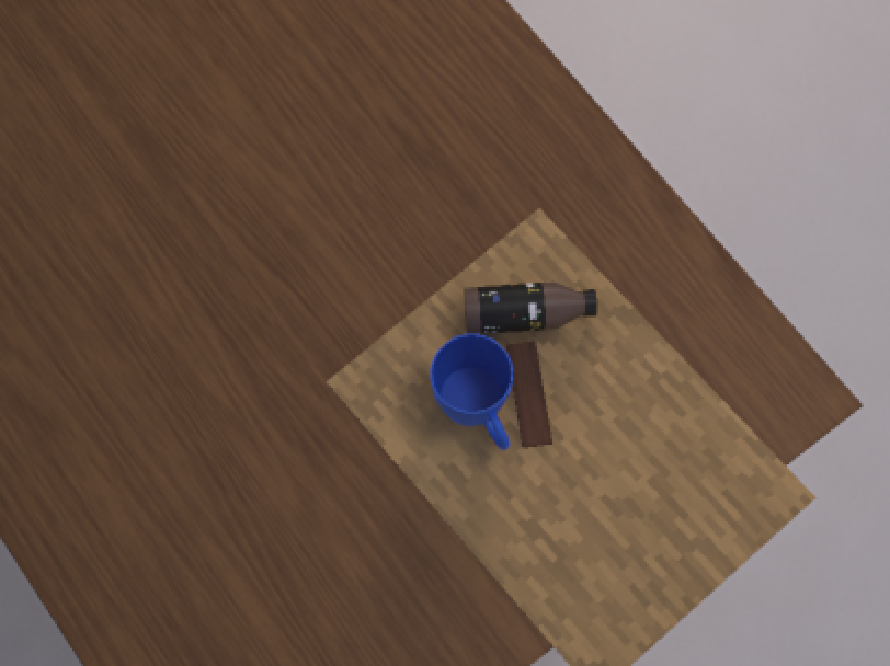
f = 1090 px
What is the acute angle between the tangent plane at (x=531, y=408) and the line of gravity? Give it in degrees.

89

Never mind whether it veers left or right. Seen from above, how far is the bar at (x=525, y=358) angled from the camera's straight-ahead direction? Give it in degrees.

6

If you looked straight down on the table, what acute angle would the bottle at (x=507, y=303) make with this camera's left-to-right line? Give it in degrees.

4

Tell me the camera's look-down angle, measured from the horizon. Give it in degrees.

73

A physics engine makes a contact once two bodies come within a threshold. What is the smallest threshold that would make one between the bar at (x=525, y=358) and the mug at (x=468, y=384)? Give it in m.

0.012

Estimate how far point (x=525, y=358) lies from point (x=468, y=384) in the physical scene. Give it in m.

0.070

